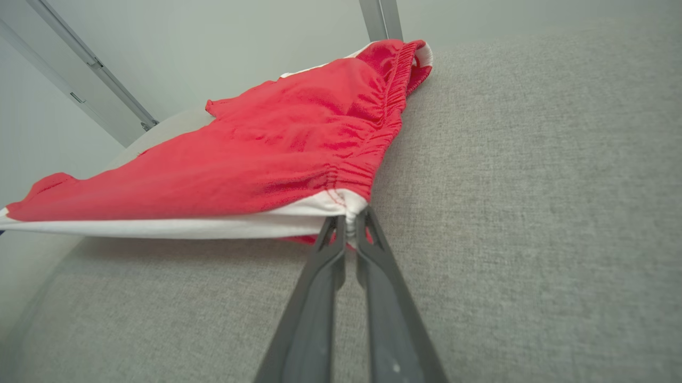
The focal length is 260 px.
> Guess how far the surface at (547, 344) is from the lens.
Roughly 87 mm.
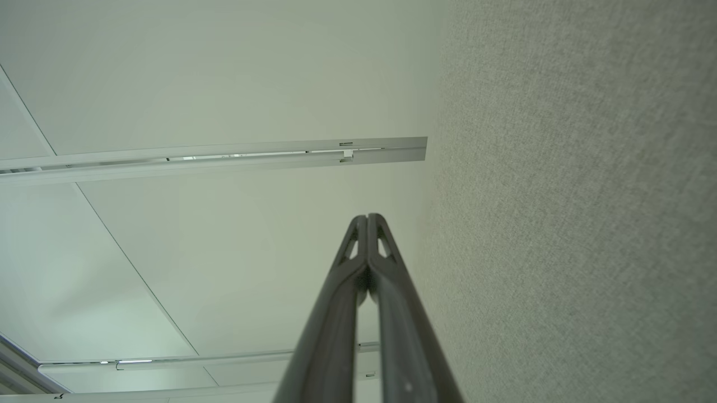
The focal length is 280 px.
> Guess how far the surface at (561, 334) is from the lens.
Roughly 163 mm.
